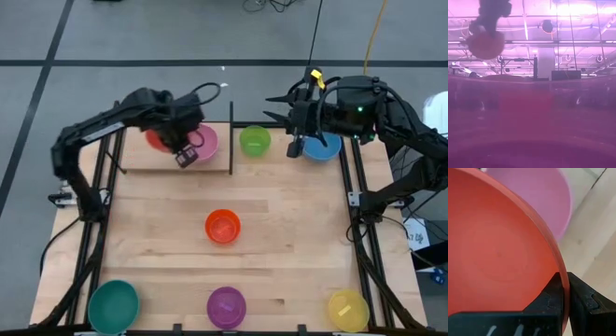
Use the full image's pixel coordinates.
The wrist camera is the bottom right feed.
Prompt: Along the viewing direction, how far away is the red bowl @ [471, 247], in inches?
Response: 6

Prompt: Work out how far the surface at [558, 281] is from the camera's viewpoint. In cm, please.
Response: 8

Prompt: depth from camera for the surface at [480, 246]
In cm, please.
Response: 14

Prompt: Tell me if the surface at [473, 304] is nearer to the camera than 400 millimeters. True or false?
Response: true

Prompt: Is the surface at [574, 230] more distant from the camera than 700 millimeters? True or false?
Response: false

